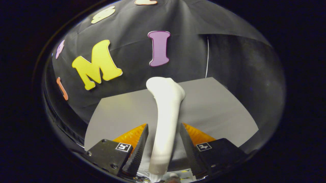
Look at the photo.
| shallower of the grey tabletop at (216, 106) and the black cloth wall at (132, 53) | the grey tabletop |
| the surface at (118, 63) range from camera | 16.8 inches |
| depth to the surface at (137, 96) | 10.9 inches |
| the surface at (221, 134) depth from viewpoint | 4.6 inches |
